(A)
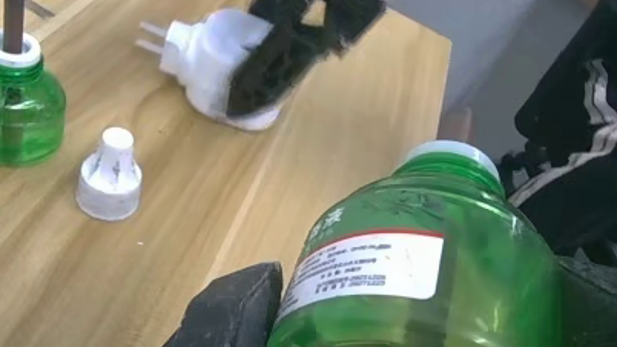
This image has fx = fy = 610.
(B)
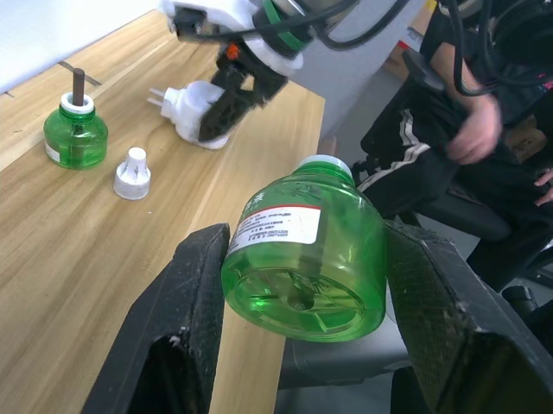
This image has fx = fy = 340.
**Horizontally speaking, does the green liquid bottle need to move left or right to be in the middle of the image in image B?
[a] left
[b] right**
b

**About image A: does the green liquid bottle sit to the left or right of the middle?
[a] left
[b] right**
a

